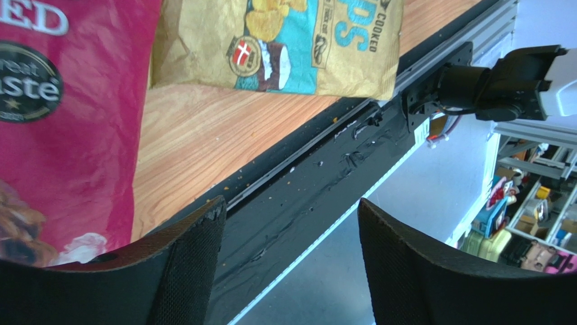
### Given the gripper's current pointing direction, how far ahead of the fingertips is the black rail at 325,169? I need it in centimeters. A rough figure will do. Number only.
14

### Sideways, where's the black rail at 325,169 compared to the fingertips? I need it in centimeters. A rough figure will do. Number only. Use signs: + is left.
-4

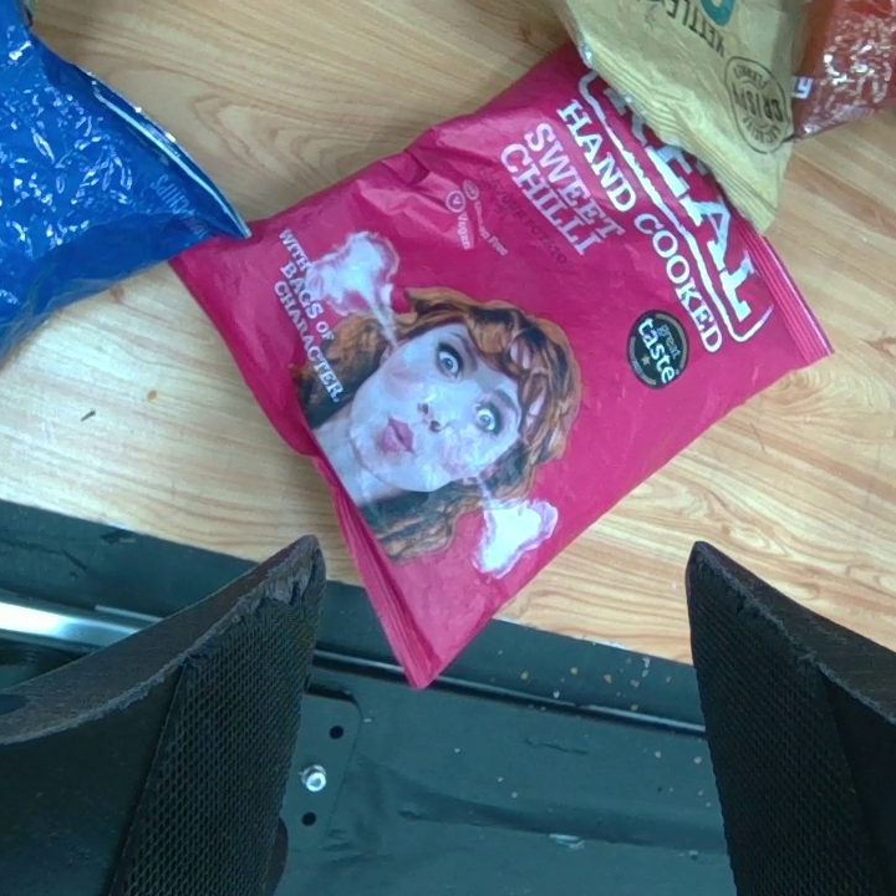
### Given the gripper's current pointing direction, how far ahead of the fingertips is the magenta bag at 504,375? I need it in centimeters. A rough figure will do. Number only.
14

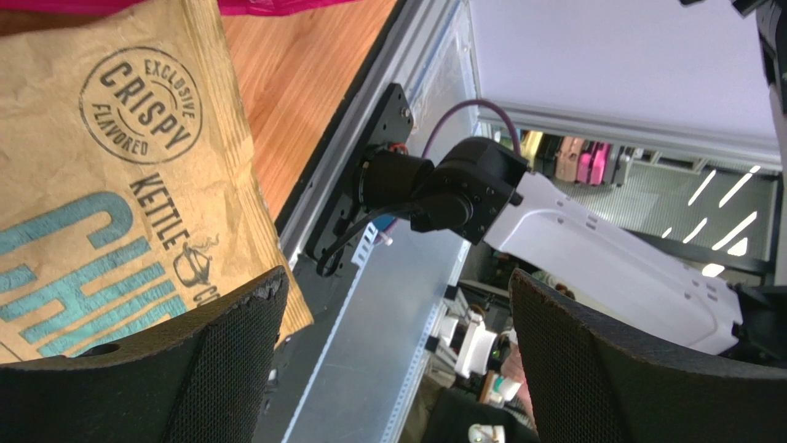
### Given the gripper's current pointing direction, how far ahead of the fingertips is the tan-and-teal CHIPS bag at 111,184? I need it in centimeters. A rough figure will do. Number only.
4

